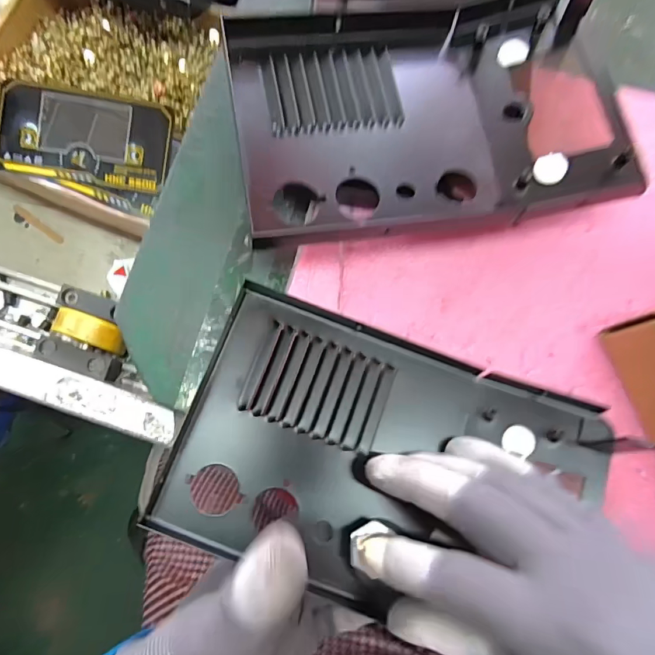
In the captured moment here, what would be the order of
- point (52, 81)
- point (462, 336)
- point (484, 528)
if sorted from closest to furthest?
point (484, 528) → point (462, 336) → point (52, 81)

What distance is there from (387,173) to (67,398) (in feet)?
0.716

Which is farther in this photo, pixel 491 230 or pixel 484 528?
pixel 491 230

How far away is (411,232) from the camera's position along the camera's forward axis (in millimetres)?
241

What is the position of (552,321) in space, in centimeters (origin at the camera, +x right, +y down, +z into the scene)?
(12.0, -0.2, 23.8)

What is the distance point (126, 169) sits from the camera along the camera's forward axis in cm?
30.2

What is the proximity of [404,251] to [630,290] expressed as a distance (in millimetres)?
125

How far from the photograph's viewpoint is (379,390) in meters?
0.219

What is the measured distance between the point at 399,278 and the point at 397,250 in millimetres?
15

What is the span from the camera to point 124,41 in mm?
344

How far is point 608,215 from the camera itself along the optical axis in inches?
9.99

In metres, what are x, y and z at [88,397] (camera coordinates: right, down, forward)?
(-0.140, 0.041, 0.233)

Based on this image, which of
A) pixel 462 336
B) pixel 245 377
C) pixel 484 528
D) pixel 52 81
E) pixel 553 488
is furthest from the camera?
pixel 52 81

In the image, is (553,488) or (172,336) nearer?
(553,488)

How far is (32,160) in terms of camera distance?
29.4 cm

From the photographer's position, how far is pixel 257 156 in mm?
217

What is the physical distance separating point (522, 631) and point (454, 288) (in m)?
0.160

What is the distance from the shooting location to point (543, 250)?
248 mm

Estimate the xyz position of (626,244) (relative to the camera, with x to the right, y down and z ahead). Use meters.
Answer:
(0.166, -0.045, 0.254)

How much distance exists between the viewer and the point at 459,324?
9.22 inches

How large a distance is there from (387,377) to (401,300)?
0.044m

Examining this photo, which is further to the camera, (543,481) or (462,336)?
(462,336)

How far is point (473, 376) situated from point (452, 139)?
0.418 ft
